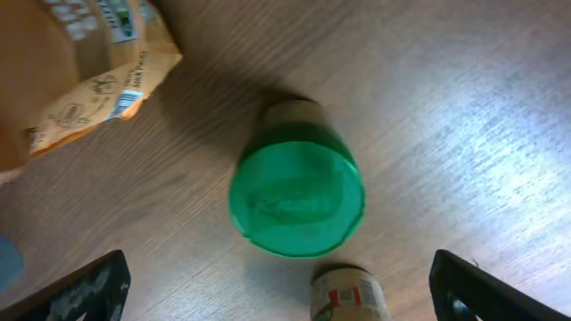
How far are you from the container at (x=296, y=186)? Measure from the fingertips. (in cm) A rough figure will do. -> 5 centimetres
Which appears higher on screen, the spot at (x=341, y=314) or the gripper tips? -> the gripper tips
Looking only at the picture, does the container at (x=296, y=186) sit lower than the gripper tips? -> no
